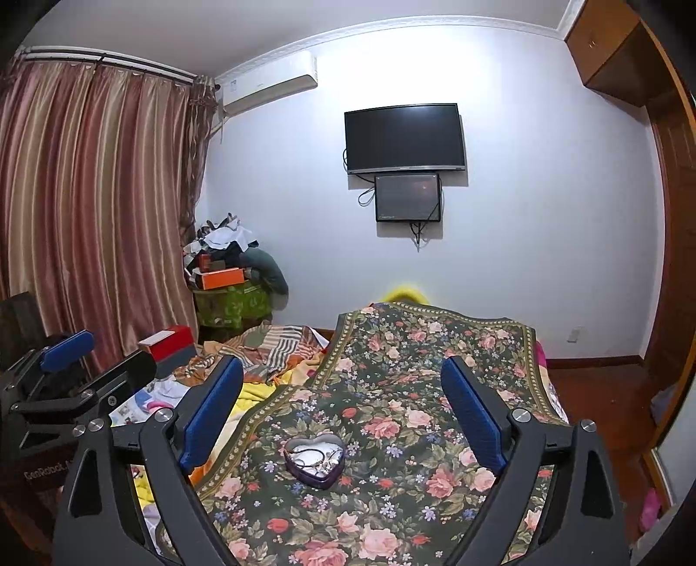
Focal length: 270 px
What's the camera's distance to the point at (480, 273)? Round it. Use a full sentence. The camera sees the point at (480, 273) at a depth of 1.5 m.
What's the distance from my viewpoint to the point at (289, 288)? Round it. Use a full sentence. From the lens, the point at (289, 288) is about 2.0 m away.
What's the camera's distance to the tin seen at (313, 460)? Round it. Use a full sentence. From where the picture was taken, the tin seen at (313, 460) is about 0.4 m away.
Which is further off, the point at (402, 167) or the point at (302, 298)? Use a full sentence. Measured from the camera, the farther of the point at (402, 167) and the point at (302, 298) is the point at (302, 298).
